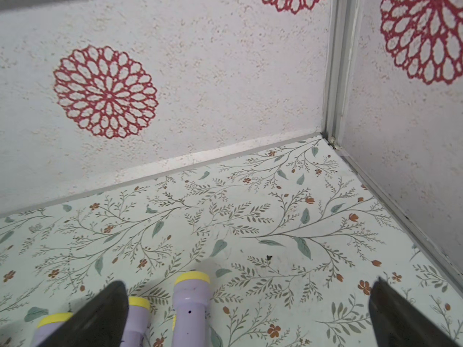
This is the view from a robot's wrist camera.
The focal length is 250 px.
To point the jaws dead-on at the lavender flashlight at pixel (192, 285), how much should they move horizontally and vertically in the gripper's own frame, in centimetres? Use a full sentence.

Aligning the claw with the lavender flashlight at pixel (192, 285) in the gripper frame takes 7.2 cm left and 17.8 cm down.

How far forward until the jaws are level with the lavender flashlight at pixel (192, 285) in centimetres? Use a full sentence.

The along-axis distance from the fingertips to the lavender flashlight at pixel (192, 285) works out to 14.1 cm.

